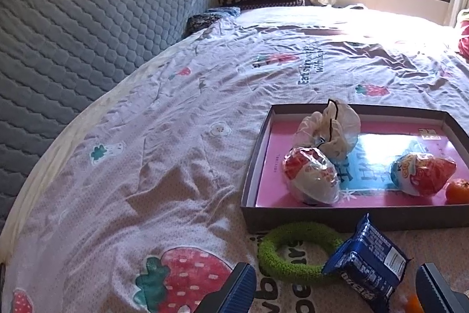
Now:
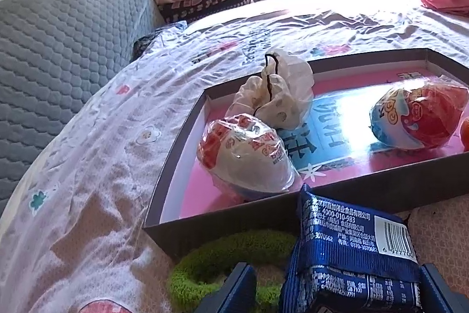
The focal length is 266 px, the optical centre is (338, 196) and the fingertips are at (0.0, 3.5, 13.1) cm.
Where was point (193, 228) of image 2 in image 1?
[274, 214]
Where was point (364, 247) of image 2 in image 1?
[378, 257]
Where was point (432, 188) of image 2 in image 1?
[419, 221]
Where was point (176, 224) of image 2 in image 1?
[264, 209]
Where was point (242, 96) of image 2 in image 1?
[307, 126]
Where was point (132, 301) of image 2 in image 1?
[218, 251]
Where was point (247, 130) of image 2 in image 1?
[318, 162]
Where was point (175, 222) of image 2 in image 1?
[264, 208]
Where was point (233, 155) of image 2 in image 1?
[310, 177]
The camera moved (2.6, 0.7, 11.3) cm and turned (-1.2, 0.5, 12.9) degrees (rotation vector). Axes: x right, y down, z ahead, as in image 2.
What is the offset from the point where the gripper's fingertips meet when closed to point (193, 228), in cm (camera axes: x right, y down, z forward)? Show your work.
Match in image 1: (274, 214)
Lens distortion: too large to triangulate
Depth ≈ 13.2 cm
Right of the camera ≈ -8.1 cm
Down from the camera ≈ 1.8 cm
Offset = (right, down, depth) - fingertips = (-8.1, 1.8, 13.2) - (0.0, 3.5, 13.1) = (-8.1, -1.7, 0.1) cm
Between the fingers? no
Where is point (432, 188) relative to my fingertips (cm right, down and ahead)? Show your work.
Match in image 1: (419, 221)
Lens distortion: too large to triangulate
Depth ≈ 15.4 cm
Right of the camera ≈ 5.7 cm
Down from the camera ≈ -0.5 cm
Offset = (right, down, depth) - fingertips = (5.7, -0.5, 15.4) - (0.0, 3.5, 13.1) = (5.7, -4.0, 2.3) cm
Between the fingers? no
